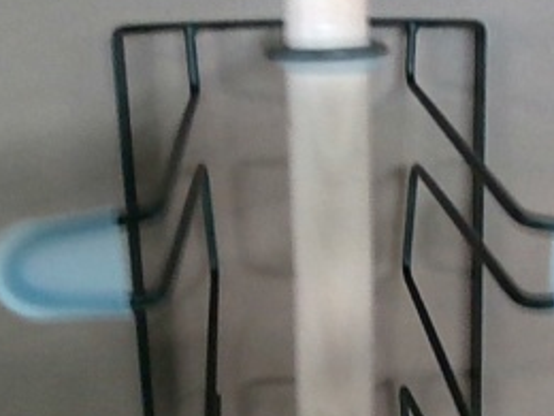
1. What's the depth to the wooden rod handle seen at <324, 237>? Report lengths in meters. No need to be exact.
Around 0.14 metres.
2. How far off is the surface at <401, 282> from the wooden rod handle seen at <324, 237>? Report lengths in meters. No need to be exact.
0.19 metres
3. Under 0.2 metres from the camera, the surface at <527, 203>? (Y/N)
N
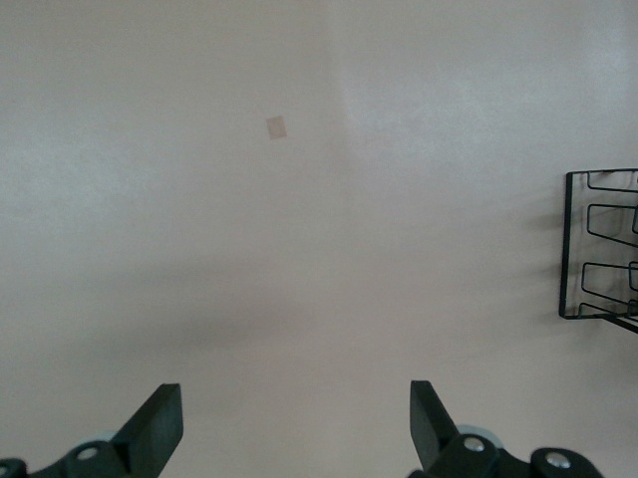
4. What's the depth to the holder seen at <598, 250>? Report lengths in meters. No need to be exact.
Around 0.59 metres.
5. How far off is the surface at <569, 164> from the holder seen at <598, 250>? Report lengths in meters. No need to be exact.
0.14 metres
6. Under 1 metre from the camera, the surface at <61, 306>? (Y/N)
Y
